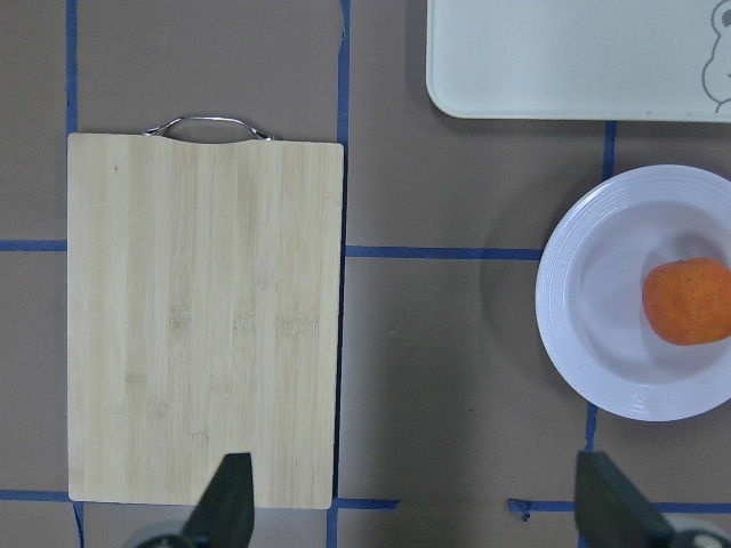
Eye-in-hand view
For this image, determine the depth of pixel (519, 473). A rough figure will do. 50cm
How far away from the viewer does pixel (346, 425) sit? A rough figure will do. 49cm
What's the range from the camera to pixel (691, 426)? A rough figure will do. 50cm
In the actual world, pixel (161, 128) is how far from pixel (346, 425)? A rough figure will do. 31cm
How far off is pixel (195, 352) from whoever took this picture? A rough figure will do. 47cm
